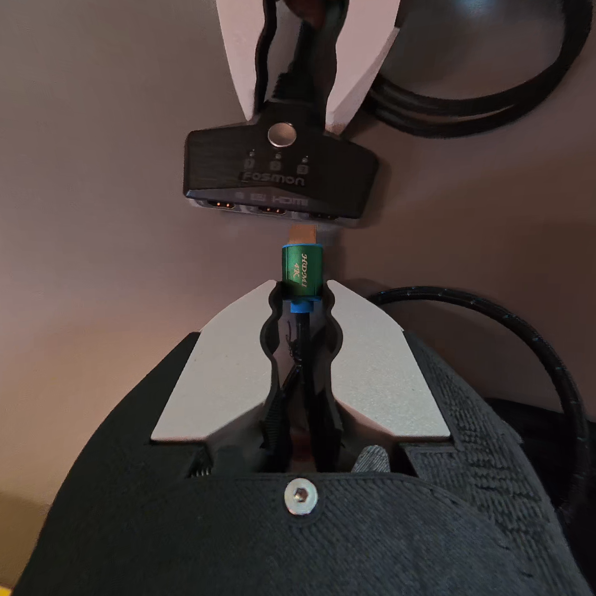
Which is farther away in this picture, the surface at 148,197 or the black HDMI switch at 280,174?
The surface at 148,197.
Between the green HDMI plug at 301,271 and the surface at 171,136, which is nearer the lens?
The green HDMI plug at 301,271.
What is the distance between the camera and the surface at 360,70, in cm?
Roughly 13.1 cm.
